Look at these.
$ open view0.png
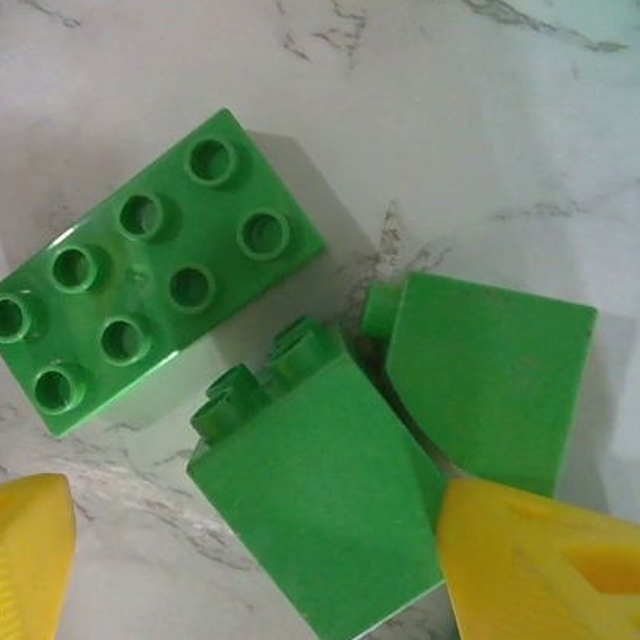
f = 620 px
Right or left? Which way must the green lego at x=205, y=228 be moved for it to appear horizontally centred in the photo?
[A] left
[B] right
B
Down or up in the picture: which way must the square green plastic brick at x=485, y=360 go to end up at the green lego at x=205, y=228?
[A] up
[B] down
A
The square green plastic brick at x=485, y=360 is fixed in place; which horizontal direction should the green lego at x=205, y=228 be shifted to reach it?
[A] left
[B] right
B
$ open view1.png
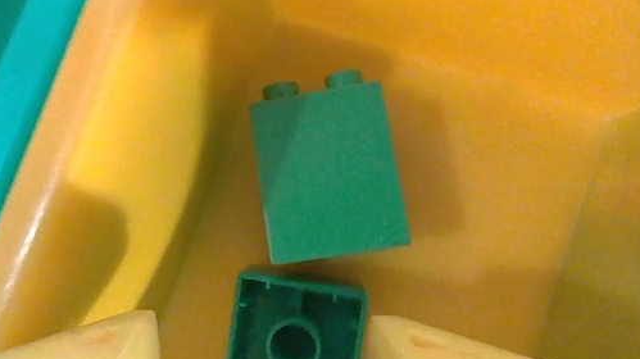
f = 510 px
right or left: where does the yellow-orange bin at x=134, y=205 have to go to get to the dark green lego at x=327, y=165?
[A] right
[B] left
A
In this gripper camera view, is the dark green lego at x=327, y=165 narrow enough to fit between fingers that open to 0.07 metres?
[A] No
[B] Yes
B
